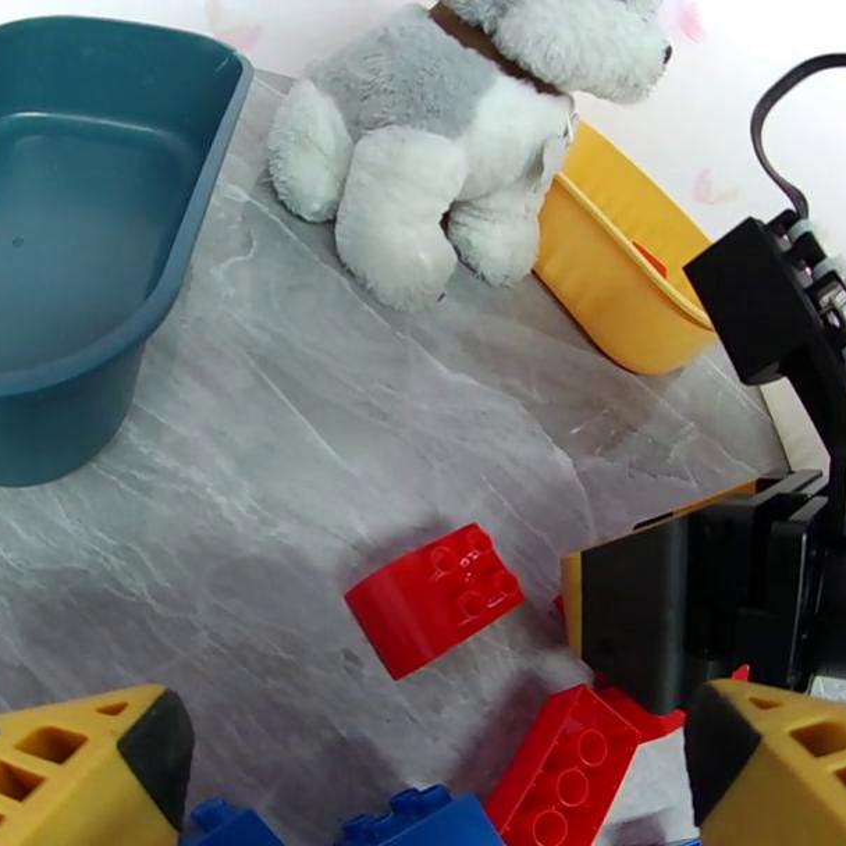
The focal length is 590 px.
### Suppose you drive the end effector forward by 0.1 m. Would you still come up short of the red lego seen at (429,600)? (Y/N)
N.

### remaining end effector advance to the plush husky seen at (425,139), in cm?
About 19.8 cm.

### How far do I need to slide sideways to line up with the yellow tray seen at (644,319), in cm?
11.0 cm to the right.

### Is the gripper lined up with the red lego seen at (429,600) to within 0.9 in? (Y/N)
N.

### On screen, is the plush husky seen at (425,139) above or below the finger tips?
Above.

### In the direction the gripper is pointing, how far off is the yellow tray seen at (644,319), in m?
About 0.239 m.

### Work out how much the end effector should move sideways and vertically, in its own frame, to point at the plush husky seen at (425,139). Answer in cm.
0.8 cm to the left and 9.2 cm up.

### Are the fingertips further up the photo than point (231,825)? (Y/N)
Y.

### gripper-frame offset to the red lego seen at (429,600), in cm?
0.6 cm to the left, 3.7 cm down and 7.0 cm forward.

